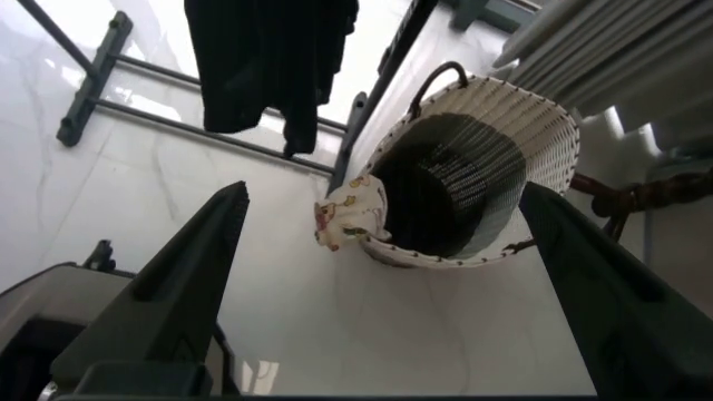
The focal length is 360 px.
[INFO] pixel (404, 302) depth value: 41.3 in
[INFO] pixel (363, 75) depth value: 44.9 in
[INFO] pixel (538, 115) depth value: 30.9 in
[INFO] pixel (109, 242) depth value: 33.9 in
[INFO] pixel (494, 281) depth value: 43.9 in
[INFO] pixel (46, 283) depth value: 26.6 in
